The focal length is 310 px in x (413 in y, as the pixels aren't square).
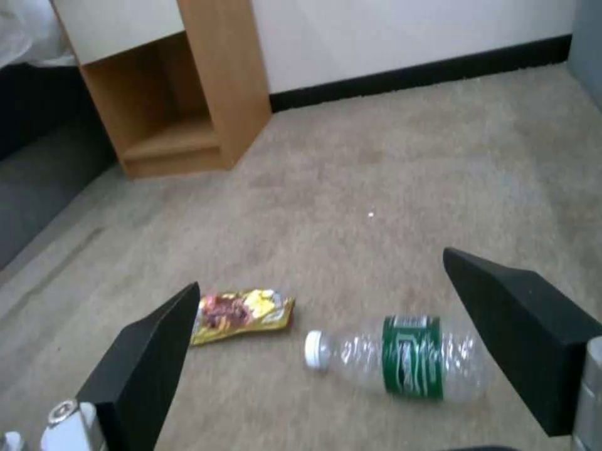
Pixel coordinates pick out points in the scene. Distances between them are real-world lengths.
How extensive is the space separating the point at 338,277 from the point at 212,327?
0.622ft

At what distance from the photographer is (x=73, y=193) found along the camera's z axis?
96.2 centimetres

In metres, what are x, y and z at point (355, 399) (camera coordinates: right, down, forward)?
(0.058, 0.143, 0.328)

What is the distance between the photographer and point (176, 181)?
86.1 cm

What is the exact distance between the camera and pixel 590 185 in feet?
1.488

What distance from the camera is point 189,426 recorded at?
354mm

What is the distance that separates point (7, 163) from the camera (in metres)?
0.785

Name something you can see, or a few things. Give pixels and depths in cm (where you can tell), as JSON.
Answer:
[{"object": "gold-brown wrapper", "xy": [241, 311], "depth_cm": 43.6}, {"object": "clear green-labelled bottle", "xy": [402, 357]}]

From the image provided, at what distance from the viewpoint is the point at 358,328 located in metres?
0.389

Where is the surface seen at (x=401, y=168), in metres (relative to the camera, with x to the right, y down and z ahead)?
(0.200, -0.081, 0.618)

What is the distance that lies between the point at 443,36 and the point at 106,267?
922 mm

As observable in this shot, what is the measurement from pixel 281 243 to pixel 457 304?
0.942 ft

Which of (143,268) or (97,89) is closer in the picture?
(143,268)

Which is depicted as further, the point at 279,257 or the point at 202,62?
the point at 202,62

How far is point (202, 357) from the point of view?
417 mm

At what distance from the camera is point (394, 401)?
316mm

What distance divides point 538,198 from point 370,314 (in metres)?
0.300
